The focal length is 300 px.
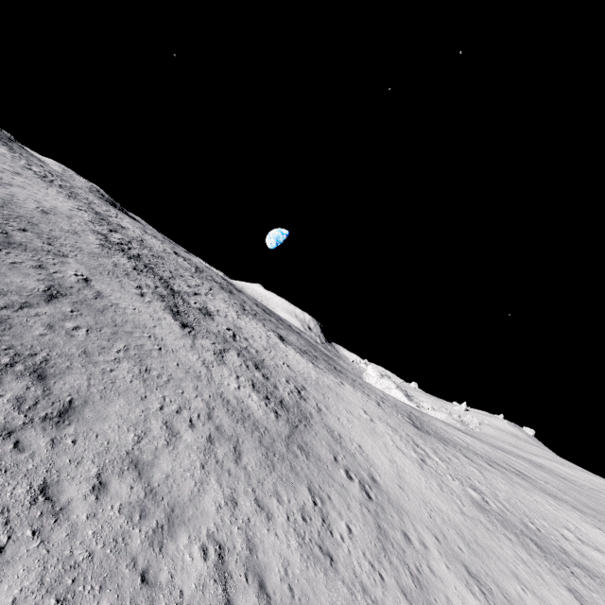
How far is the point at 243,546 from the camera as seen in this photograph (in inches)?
321

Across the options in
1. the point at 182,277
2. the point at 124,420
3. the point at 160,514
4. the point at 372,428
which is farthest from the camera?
the point at 182,277

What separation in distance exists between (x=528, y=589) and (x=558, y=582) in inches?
141

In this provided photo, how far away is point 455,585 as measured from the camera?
11734mm

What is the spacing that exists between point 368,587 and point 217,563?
520 cm

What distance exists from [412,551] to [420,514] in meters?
3.35

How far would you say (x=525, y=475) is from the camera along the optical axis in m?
33.9

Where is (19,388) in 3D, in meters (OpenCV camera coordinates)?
(-7.77, 2.35, 8.30)

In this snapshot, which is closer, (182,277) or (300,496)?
(300,496)

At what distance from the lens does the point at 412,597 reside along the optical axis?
10.0 metres

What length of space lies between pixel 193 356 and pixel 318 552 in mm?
10968

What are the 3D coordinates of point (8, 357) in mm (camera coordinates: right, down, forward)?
(-8702, 1640, 8969)

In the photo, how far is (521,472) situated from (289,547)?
127 feet

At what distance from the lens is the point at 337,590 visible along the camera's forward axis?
865 centimetres

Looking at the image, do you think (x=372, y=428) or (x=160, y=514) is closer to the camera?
(x=160, y=514)

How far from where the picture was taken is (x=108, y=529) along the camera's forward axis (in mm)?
6574

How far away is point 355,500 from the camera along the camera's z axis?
521 inches

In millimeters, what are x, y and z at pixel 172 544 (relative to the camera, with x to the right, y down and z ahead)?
(-3060, 5686, 7121)

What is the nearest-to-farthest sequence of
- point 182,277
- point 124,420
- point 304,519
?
point 124,420 < point 304,519 < point 182,277

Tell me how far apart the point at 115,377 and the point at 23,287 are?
236 inches

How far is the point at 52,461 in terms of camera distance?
7.12m

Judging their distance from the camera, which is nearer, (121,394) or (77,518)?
(77,518)

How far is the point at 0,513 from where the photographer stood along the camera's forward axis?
572 cm
